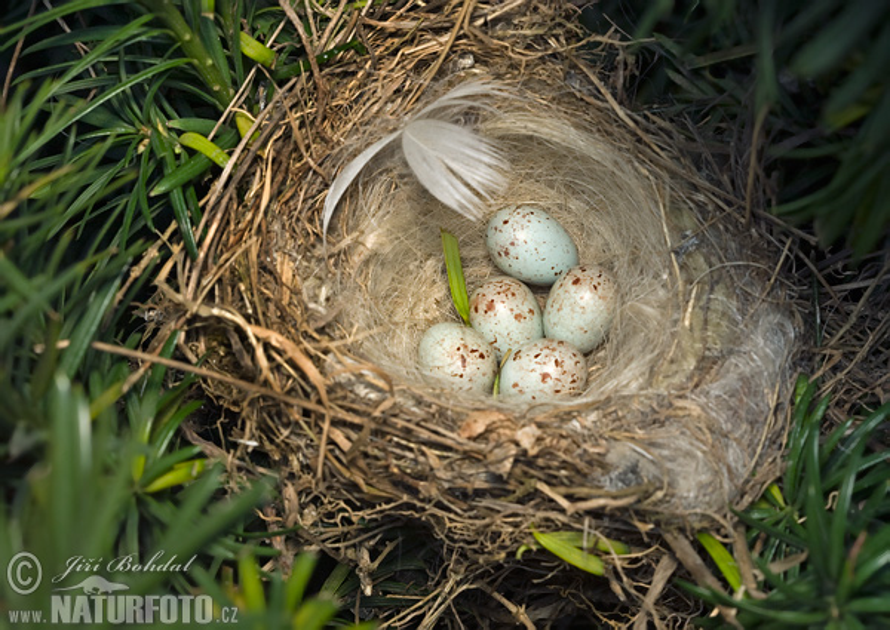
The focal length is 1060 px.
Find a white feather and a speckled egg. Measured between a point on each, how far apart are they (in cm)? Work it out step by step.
White feather: pixel (439, 156), depth ≈ 21.0 cm
Speckled egg: pixel (530, 245), depth ≈ 22.3 cm
Offset in the image plane ≈ 2.5 cm
Depth offset = 22.3 − 21.0 = 1.3 cm
Total distance = √(offset in the image plane² + depth offset²) = √(2.5² + 1.3²) = 2.8 cm
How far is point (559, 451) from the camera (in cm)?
18.1
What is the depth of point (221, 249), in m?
0.193
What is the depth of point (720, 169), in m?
0.201
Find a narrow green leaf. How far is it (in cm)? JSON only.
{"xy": [456, 276], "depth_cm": 22.4}
